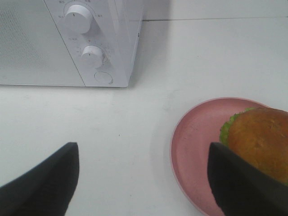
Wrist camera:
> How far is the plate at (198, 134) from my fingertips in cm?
28.9 centimetres
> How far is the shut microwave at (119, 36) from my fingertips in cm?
29.3 centimetres
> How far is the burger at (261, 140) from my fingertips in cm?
21.3 centimetres
